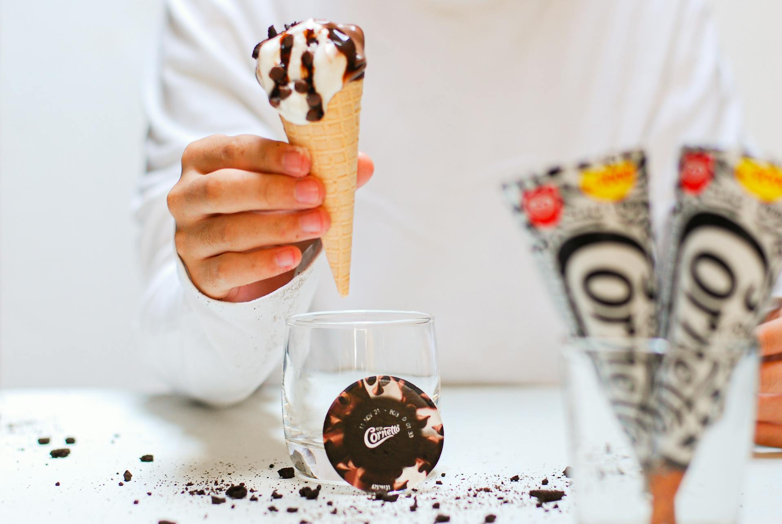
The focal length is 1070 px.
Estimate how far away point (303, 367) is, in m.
0.549
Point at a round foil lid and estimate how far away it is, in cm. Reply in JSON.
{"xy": [382, 434], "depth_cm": 53.5}
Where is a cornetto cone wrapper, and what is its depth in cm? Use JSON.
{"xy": [600, 270], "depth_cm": 42.4}
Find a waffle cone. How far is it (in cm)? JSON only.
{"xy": [335, 171], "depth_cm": 57.1}
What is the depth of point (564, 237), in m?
0.426
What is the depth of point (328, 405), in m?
0.543
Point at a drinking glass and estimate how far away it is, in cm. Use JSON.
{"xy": [634, 419], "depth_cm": 41.9}
